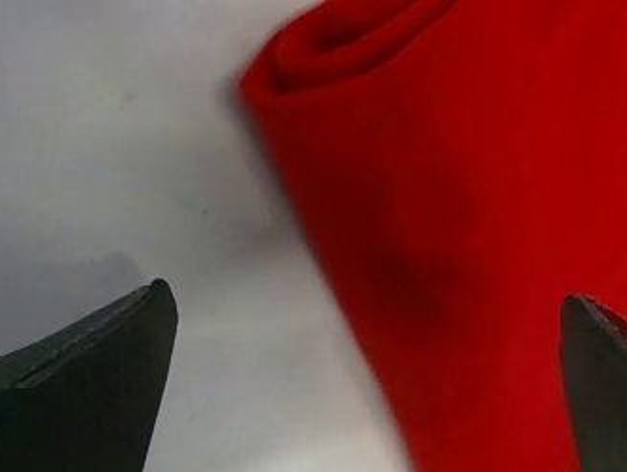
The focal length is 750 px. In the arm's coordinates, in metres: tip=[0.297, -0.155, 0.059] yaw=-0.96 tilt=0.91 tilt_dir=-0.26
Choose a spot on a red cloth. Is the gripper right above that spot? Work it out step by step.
Red cloth: at (466, 117)
Spot straight below the gripper: (233, 240)
Error right in the picture ≈ 0.042 m
Error up in the picture ≈ 0.030 m
Picture right, in the arm's axes = (cos(yaw), sin(yaw)) = (cos(-0.96), sin(-0.96)) = (0.574, -0.819)
Picture up, in the arm's axes = (-sin(yaw), cos(yaw)) = (0.819, 0.574)
Move = error right × picture right + error up × picture up = 0.042 × (0.574, -0.819) + 0.030 × (0.819, 0.574) = (0.049, -0.017) m
Goal = tip + move = (0.297, -0.155) + (0.049, -0.017) = (0.346, -0.172) m
Length of the move = √(0.049² + (-0.017)²) = 0.052 m
Lined up (within 0.02 m)? 0.052 ≥ 0.02, so no
